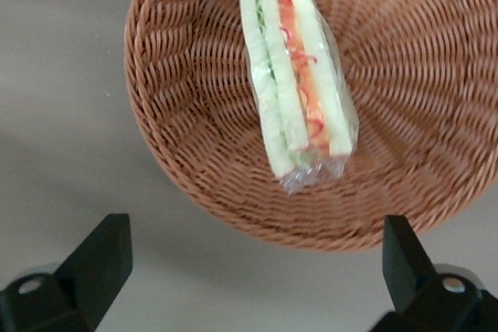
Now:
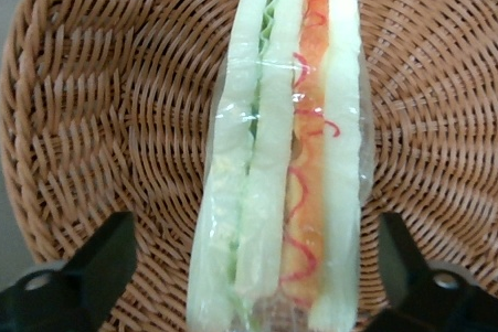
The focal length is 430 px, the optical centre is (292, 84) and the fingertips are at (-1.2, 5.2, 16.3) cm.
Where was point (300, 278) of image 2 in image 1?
[317, 135]
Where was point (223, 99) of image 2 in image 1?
[251, 66]
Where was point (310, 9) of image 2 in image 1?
out of view
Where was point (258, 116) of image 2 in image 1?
[272, 67]
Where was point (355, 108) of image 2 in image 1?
[321, 45]
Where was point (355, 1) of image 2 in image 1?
out of view
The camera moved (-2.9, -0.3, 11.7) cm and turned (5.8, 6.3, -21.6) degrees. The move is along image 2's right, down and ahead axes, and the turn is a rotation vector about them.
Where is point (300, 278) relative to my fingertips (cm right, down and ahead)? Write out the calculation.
In image 1: (317, 135)
Lens distortion: small
Without the rotation = (317, 135) rotated by (-5.8, -6.3, 21.6) degrees = (242, 176)
Parallax in y = 176 − 278 = -102 px
Pixels from centre = 176 − 84 = 92 px
Depth = (focal length × move down − pixels from centre × move ahead) / parallax = (430 × (-0.3) − 92 × 11.7) / (-102) = (-129 − 1076.4) / (-102) = -1205.4 / (-102) = 11.8 cm
Right of the camera = (x − centre x) × depth / focal length = (300 − 292) × 11.8 / 430 = 0.2 cm
Down from the camera = (y − centre y) × depth / focal length = (278 − 84) × 11.8 / 430 = 5.3 cm
Offset = (right, down, depth) − fingertips = (0.2, 5.3, 11.8) − (-1.2, 5.2, 16.3) = (1.4, 0.1, -4.5) cm
Would closing now pinch that exact spot? maybe
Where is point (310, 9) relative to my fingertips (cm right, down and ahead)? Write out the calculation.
In image 1: out of view, so can't triangulate
Depth by eye ≈ 17.0 cm
Right of the camera = (x − centre x) × depth / focal length = (310 − 292) × 17.0 / 430 = 0.7 cm
Down from the camera = (y − centre y) × depth / focal length = (9 − 84) × 17.0 / 430 = -3.0 cm
Offset = (right, down, depth) − fingertips = (0.7, -3.0, 17.0) − (-1.2, 5.2, 16.3) = (1.9, -8.2, 0.7) cm
Would closing now pinch that exact spot? no
